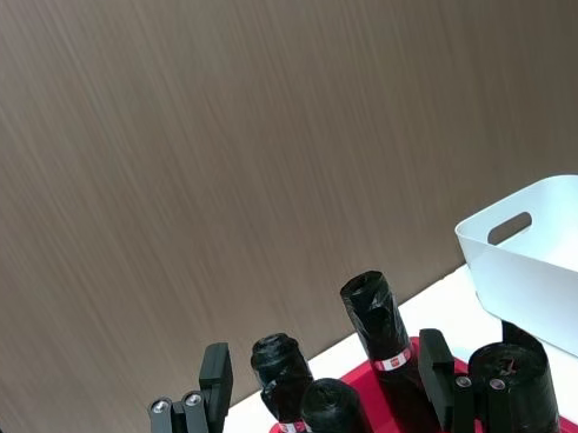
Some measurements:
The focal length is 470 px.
<question>Estimate, in the real 3D scene, the distance from the spot at pixel [439, 192] to the spot at pixel [219, 164].</question>
<answer>32.5 cm</answer>
<question>Compare the depth of the spot at pixel [512, 79] and the spot at pixel [219, 164]. Which is farther?</question>
<answer>The spot at pixel [512, 79]</answer>
<question>Is the spot at pixel [5, 308] nearer to the camera than the spot at pixel [556, 117], or the other way round?</question>
<answer>The spot at pixel [5, 308]</answer>
<question>Give me the depth of the spot at pixel [243, 191].</question>
<answer>54.3 cm</answer>
